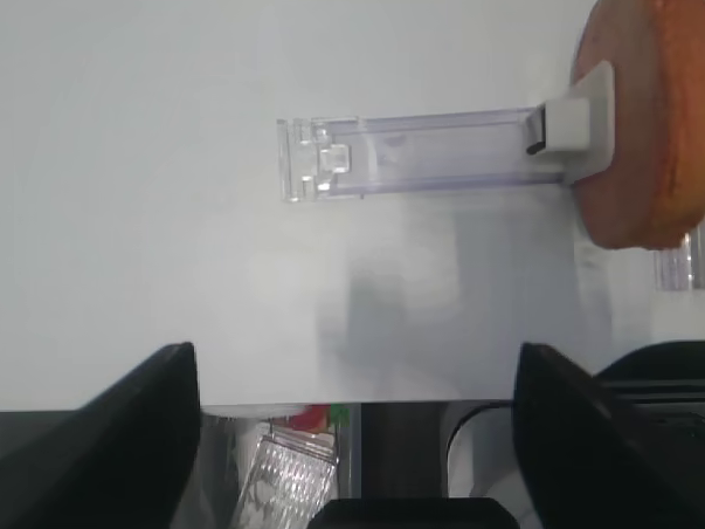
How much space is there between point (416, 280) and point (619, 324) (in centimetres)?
9.0

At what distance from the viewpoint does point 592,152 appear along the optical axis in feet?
0.69

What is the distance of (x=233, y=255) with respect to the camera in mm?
267

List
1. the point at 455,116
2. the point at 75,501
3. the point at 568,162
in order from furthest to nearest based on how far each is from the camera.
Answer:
1. the point at 455,116
2. the point at 568,162
3. the point at 75,501

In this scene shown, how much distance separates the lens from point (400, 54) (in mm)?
257

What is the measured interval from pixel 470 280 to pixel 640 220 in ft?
0.29

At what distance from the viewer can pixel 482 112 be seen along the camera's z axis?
0.26 meters

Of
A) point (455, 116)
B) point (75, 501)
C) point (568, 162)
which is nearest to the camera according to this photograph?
point (75, 501)

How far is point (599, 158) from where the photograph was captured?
0.674ft

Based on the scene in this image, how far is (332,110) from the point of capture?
0.854 feet

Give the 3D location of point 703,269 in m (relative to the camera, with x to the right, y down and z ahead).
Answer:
(0.153, 0.002, 0.253)

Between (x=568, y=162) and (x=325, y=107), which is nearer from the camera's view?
(x=568, y=162)

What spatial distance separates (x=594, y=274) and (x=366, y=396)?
4.53 inches

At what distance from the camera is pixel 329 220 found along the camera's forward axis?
0.863ft

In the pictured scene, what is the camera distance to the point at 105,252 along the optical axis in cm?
27.2

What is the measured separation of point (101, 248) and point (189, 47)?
10.3cm

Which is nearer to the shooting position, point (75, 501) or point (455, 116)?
point (75, 501)

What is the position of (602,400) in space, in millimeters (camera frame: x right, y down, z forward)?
(39, 21, 92)

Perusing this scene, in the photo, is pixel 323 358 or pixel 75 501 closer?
pixel 75 501

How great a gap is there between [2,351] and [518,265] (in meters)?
0.25

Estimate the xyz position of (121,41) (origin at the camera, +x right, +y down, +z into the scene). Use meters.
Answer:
(-0.109, -0.105, 0.266)

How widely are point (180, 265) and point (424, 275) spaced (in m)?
0.11

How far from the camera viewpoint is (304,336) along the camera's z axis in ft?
0.87
